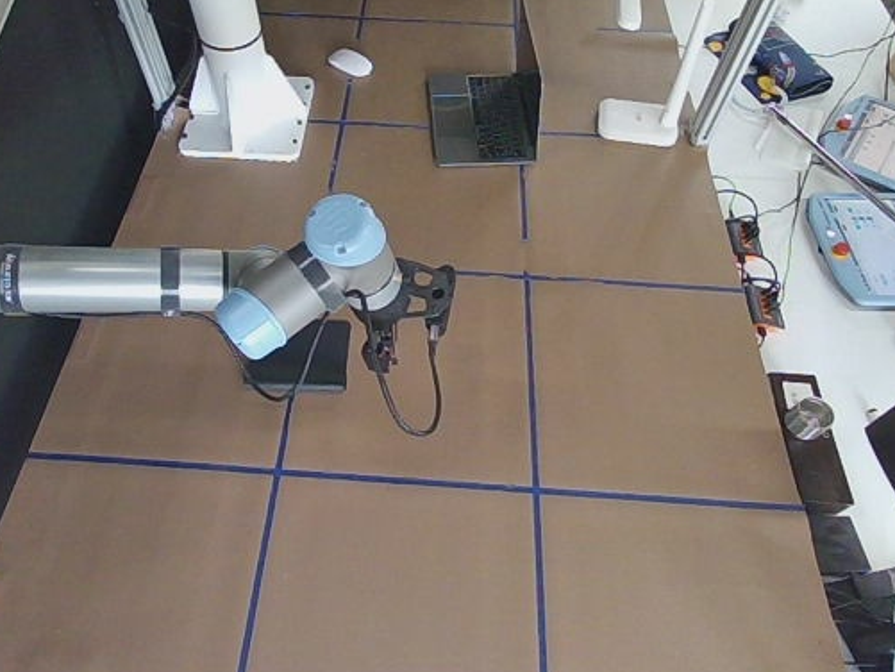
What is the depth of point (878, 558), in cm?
104.2
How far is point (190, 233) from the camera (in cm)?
130.3
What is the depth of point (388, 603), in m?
0.918
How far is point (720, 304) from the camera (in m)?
1.203
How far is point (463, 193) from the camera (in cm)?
135.8
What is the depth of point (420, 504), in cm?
99.7
